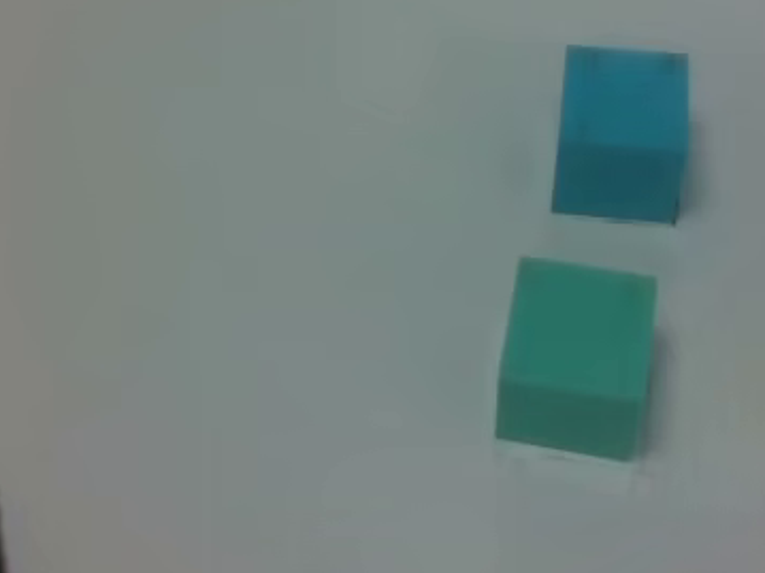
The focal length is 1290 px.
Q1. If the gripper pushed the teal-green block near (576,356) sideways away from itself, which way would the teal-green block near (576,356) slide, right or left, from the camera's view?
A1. right

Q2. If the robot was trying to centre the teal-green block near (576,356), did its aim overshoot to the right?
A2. no

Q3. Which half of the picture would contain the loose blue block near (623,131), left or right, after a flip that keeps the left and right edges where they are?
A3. right

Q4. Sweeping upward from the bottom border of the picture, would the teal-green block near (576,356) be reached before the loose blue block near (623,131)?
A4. yes

